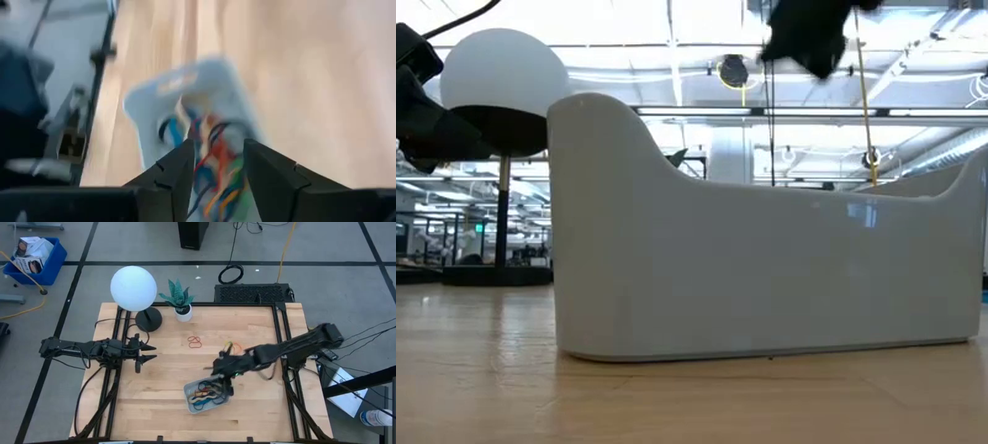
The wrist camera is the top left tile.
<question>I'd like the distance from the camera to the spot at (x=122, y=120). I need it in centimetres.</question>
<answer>~33.2 centimetres</answer>
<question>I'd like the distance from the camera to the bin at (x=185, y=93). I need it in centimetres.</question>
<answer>~28.3 centimetres</answer>
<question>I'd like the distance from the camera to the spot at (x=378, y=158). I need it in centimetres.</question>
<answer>~23.1 centimetres</answer>
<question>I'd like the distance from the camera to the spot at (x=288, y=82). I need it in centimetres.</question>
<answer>~28.9 centimetres</answer>
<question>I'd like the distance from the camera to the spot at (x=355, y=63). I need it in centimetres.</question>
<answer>~27.6 centimetres</answer>
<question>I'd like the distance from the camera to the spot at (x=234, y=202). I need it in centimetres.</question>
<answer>~24.3 centimetres</answer>
